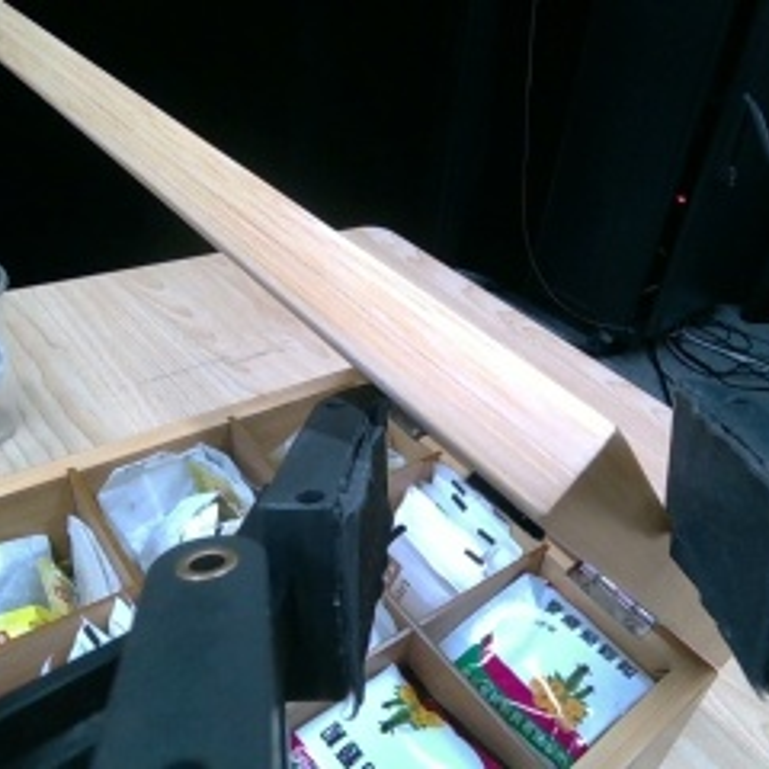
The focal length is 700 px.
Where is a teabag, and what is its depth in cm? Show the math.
Pixel: (552, 677)
Edges: (484, 606), (606, 728)
Span in the image = sqrt((606 - 484)**2 + (728 - 606)**2) = 173 px
True span ~ 6.1 cm
Distance from the camera = focal length * true span / span in the image = 700 * 6.1 / 173 = 24.7 cm
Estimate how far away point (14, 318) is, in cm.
48.1
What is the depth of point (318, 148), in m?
1.232
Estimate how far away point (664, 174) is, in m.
1.567
